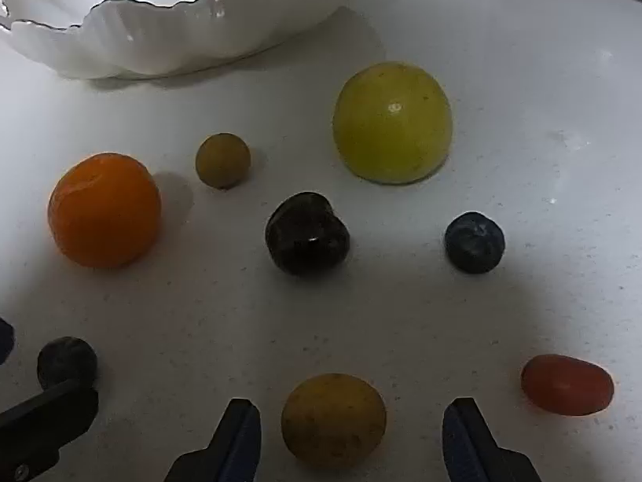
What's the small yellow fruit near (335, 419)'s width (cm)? 2.8 cm, roughly.
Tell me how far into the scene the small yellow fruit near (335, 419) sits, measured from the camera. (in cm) That's 11.8 cm.
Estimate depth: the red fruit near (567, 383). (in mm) Maybe 128 mm.
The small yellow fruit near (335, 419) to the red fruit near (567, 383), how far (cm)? 6.8 cm or so.
